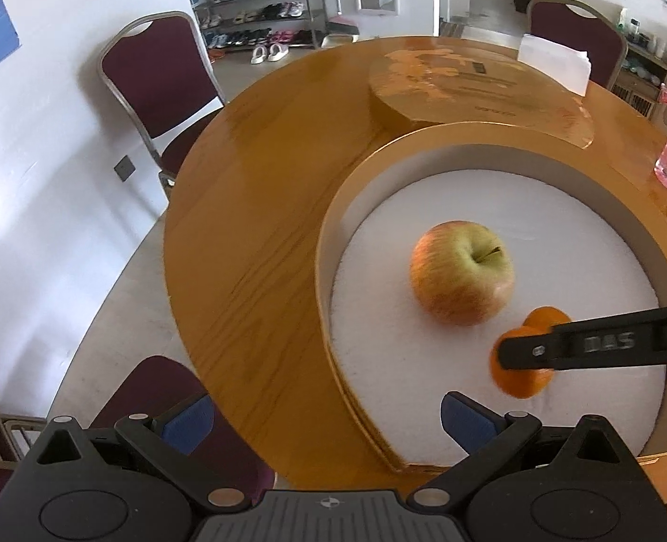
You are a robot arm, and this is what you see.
Which of these is closer to the viewer: the white tissue pack at (554, 61) or the yellow-red apple at (463, 271)? Answer in a sentence.
Answer: Comparing the white tissue pack at (554, 61) with the yellow-red apple at (463, 271), the nearer to the camera is the yellow-red apple.
What's the depth of the round wooden table at (242, 215) in this frame? Answer in a sentence.
Answer: From the lens, the round wooden table at (242, 215) is about 39.0 cm away.
Given the point at (171, 165) and the point at (175, 190), return the one closer to the camera. Answer in a sentence.
Answer: Of the two, the point at (171, 165) and the point at (175, 190), the one nearest the camera is the point at (175, 190).
The point at (482, 32) vs the point at (333, 260): how much deeper into the scene is the first? Answer in a sentence.
Answer: The depth gap between the point at (333, 260) and the farther point at (482, 32) is 248.8 cm.
Tell me how far into the scene the point at (433, 216) sits, measured from the camera. Answer in a sentence.
Answer: The estimated depth of the point at (433, 216) from the camera is 33.2 cm.
